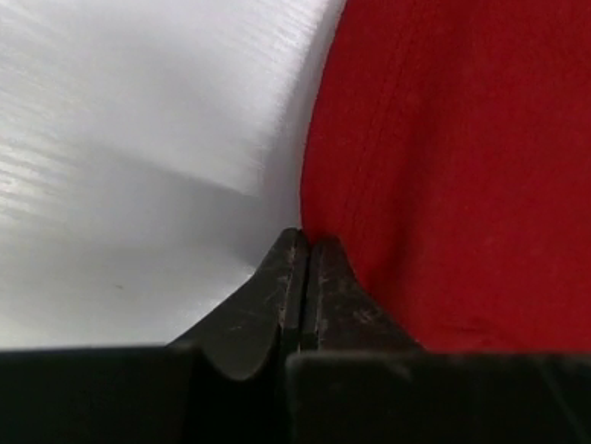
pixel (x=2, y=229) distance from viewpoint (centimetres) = 13.8
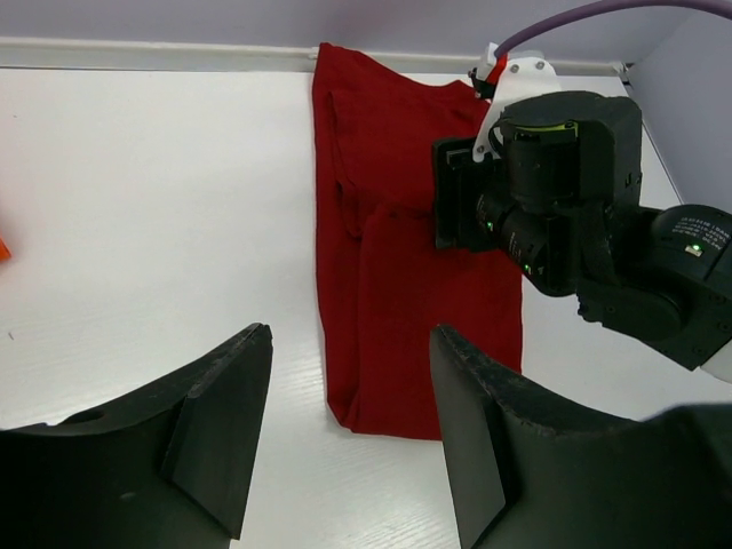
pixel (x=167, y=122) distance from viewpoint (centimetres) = 42.7
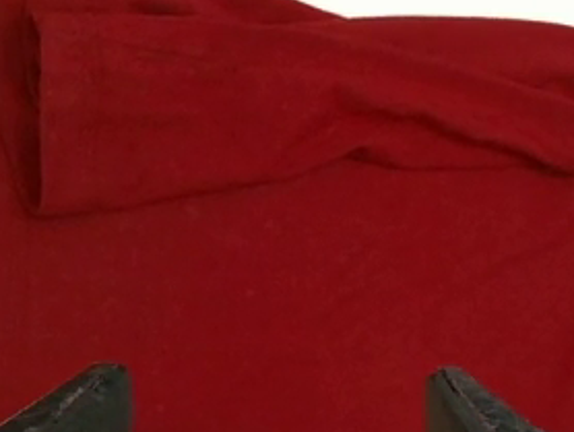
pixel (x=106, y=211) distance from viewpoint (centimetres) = 34.2
